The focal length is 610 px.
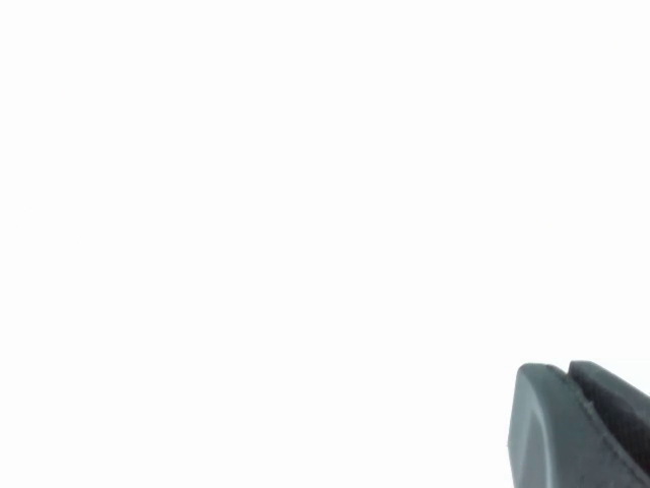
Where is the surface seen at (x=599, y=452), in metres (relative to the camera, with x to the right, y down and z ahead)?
(0.035, 0.025, 0.078)

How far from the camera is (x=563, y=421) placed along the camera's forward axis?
87 mm

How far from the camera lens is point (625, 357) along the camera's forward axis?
0.448 metres

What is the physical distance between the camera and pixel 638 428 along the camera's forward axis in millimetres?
87

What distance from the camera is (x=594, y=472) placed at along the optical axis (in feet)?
0.239

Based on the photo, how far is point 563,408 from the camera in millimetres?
92

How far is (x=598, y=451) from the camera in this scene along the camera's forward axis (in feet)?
0.258

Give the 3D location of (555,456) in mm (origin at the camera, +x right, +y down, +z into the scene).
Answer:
(29, 26, 77)

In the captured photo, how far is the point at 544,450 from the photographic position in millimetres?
80

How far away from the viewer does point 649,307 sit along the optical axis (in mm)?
445

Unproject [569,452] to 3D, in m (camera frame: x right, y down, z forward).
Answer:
(0.031, 0.025, 0.078)

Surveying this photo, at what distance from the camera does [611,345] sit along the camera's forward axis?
44.9 cm
